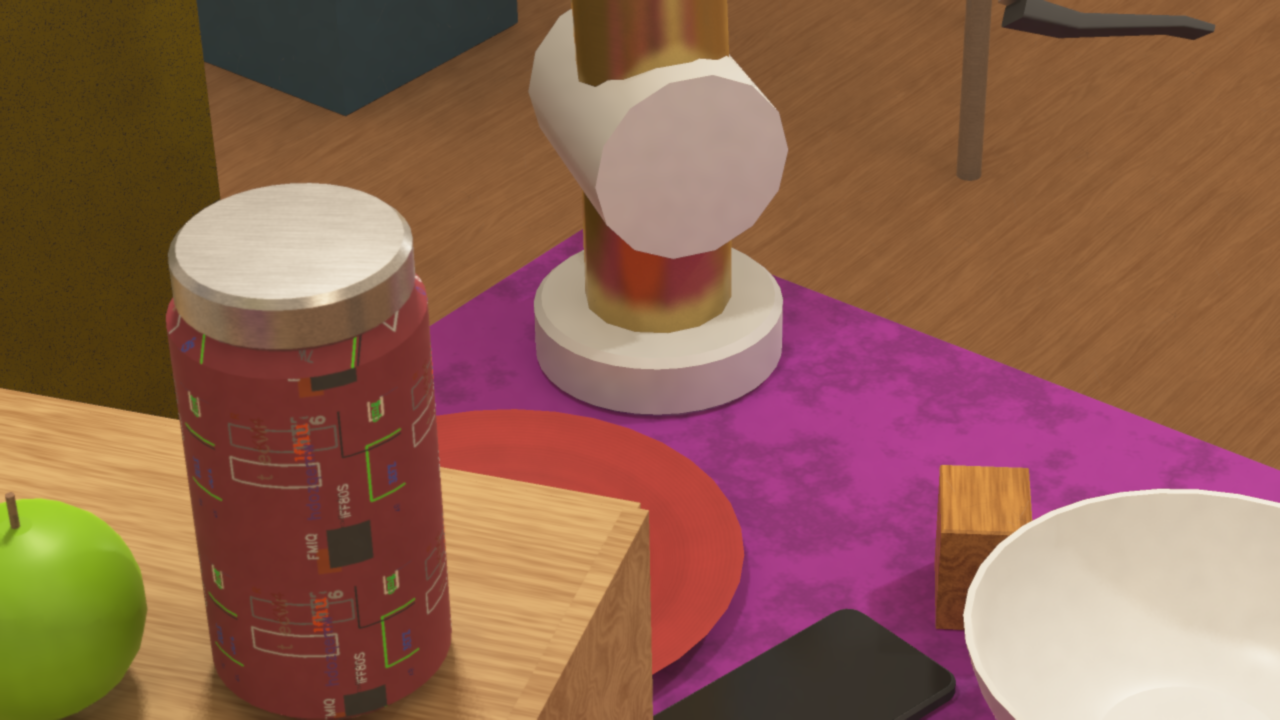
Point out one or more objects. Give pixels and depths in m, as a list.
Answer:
- jar (311, 448): 0.639 m

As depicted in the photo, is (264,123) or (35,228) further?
(264,123)

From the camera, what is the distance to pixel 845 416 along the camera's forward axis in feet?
4.265

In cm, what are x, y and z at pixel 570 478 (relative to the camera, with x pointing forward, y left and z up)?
(124.8, 3.3, -5.7)

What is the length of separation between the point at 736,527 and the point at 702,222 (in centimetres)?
15.5

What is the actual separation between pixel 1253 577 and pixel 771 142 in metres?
0.307

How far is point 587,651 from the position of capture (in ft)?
2.397

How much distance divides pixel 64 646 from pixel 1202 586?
612mm

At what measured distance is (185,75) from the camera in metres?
1.665

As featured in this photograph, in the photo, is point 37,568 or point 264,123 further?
point 264,123

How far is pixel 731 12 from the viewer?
3.269 m

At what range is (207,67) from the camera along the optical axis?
3166mm

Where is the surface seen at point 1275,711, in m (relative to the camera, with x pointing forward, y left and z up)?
(1.101, -0.270, -0.149)

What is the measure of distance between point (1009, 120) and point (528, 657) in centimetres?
237.3

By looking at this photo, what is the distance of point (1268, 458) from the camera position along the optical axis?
8.017 feet

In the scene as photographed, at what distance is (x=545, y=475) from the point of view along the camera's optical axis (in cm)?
125.1

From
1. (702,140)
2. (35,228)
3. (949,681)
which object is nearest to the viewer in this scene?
(949,681)

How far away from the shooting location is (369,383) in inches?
25.06
